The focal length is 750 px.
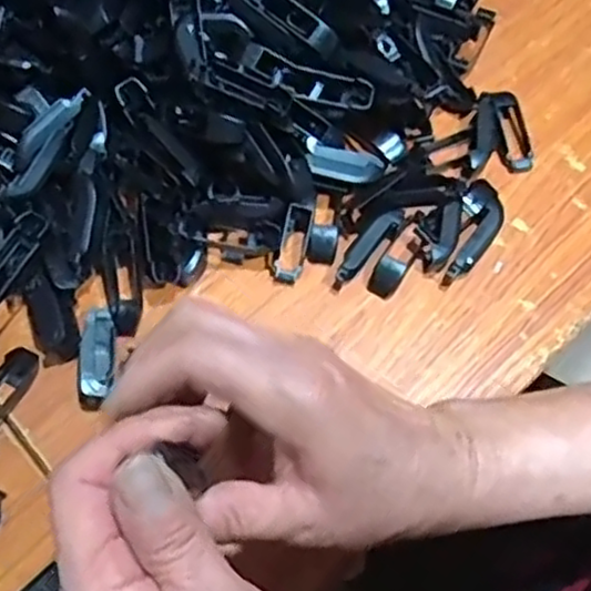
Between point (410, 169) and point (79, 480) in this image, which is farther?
point (410, 169)

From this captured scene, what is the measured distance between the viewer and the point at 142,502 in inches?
8.96

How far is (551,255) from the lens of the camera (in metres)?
0.414

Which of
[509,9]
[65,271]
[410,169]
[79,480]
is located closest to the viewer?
[79,480]

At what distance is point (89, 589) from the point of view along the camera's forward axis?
0.229m

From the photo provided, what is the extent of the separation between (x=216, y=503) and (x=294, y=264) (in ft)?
0.552

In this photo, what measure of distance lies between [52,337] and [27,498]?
78 mm

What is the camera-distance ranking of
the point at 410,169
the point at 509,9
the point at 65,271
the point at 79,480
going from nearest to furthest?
the point at 79,480, the point at 65,271, the point at 410,169, the point at 509,9

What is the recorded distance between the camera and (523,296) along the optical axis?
405mm

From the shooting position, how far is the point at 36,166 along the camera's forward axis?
379 millimetres

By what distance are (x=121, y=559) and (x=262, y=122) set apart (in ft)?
0.781

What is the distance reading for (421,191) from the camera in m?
0.406

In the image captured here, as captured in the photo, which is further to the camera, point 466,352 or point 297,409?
point 466,352

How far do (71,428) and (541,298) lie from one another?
0.833ft

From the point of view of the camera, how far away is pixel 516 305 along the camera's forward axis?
0.402 m

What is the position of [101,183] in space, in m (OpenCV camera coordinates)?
(-0.105, -0.060, 0.399)

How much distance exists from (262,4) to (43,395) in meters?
0.244

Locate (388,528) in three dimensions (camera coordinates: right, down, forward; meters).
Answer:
(0.034, 0.085, 0.278)

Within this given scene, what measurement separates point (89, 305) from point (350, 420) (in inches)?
7.46

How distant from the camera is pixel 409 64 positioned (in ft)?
1.411

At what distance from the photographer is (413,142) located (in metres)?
0.427

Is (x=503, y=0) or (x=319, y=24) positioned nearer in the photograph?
(x=319, y=24)

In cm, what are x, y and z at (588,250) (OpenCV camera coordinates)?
(16.0, -2.5, 41.6)
